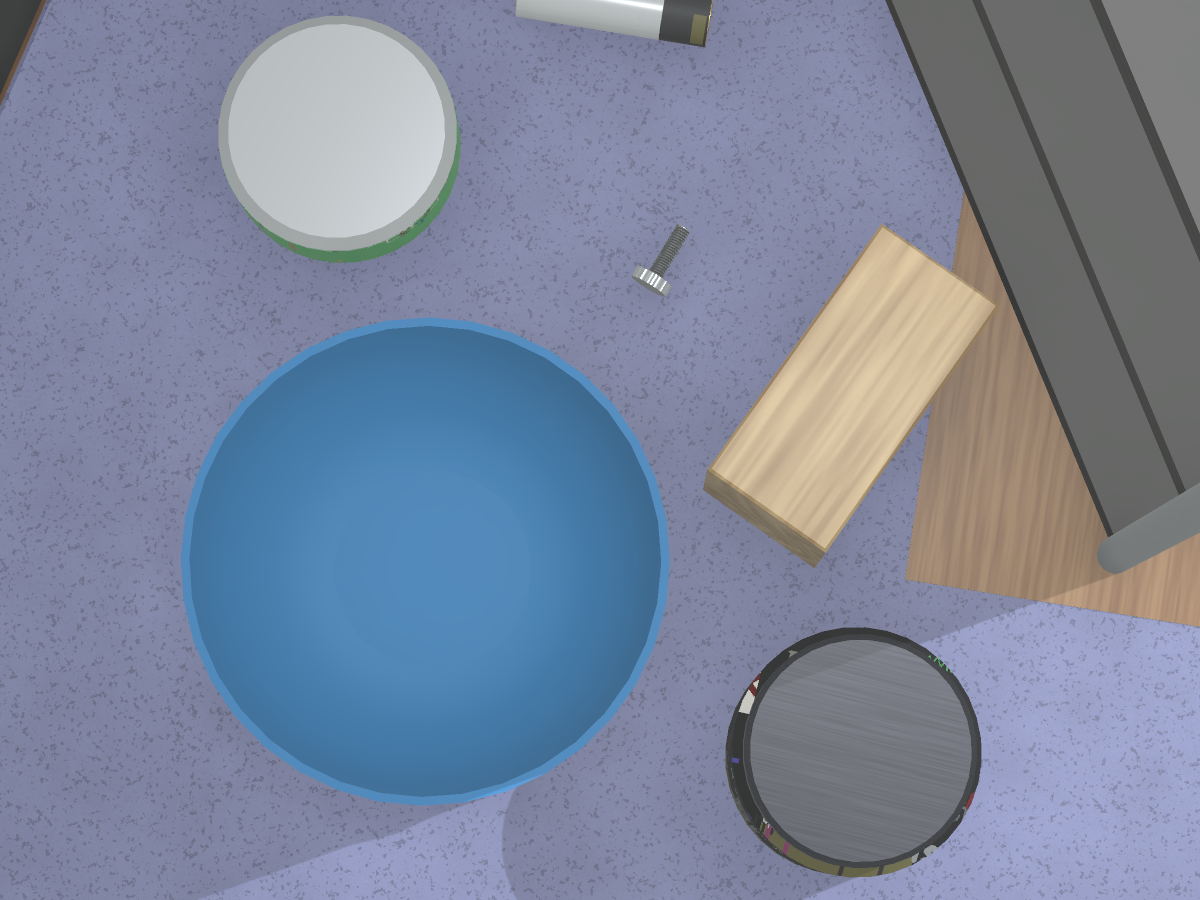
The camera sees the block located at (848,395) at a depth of 1.19 metres.
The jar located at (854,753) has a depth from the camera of 1.14 metres.
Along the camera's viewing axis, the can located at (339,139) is 1.24 metres out.
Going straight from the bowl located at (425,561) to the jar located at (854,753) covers 0.19 metres.
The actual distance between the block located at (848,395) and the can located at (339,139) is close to 0.21 metres.
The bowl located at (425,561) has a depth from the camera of 1.25 metres.
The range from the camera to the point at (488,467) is 1.25 metres.
